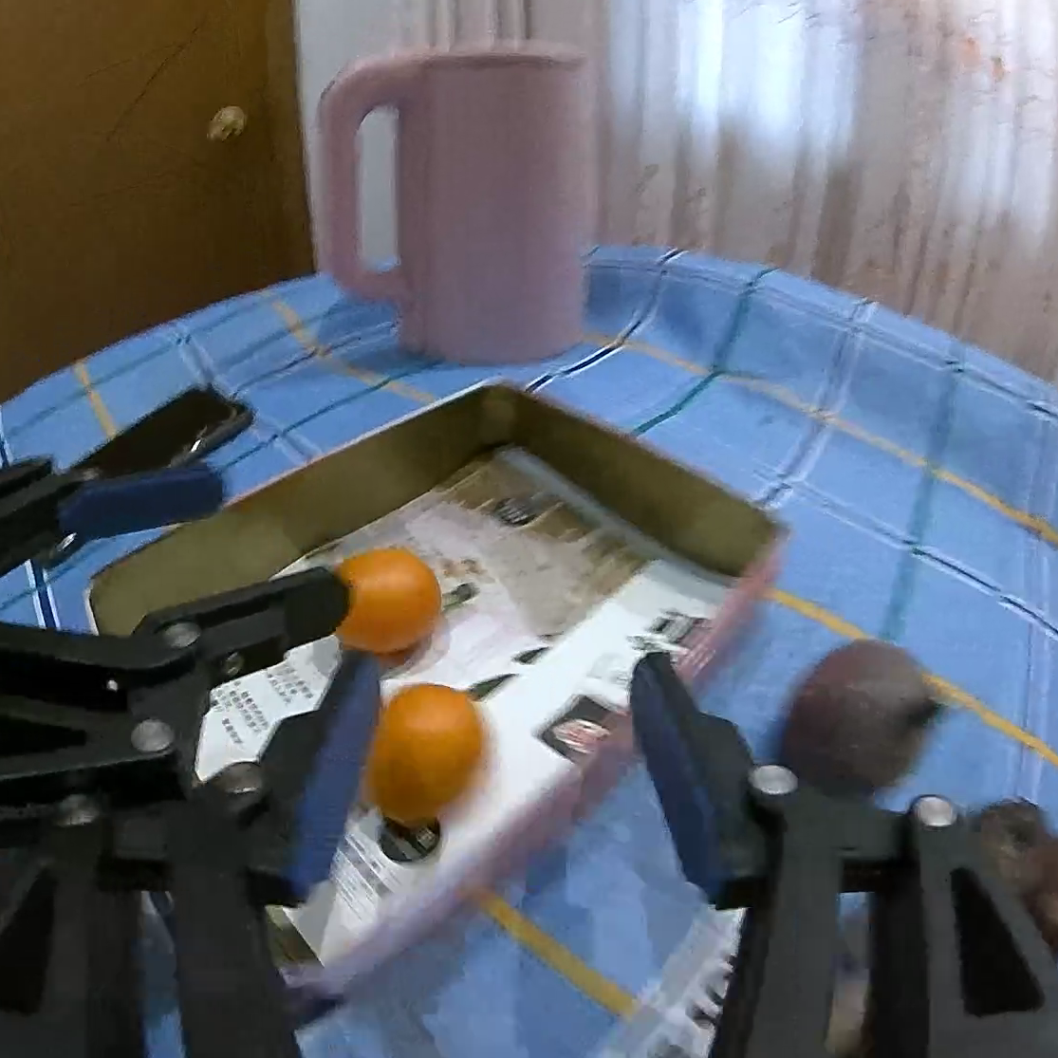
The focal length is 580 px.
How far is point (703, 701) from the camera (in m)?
0.18
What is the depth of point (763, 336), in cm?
35.3
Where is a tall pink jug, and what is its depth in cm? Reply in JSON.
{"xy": [492, 140], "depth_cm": 29.7}
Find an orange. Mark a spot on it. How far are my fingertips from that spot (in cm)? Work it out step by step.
Where the fingertips would meet: pixel (506, 674), depth ≈ 12.9 cm
Orange: pixel (392, 590), depth ≈ 18.2 cm
Forward = object depth − fingertip depth = 18.2 − 12.9 = 5.3 cm
Right of the fingertips ≈ -3.6 cm
Down from the fingertips ≈ -1.2 cm
Distance = √(forward² + right² + down²) = √(5.3² + (-3.6)² + (-1.2)²) = 6.5 cm
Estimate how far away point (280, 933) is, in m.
0.12
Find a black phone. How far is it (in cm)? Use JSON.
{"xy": [187, 428], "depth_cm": 31.4}
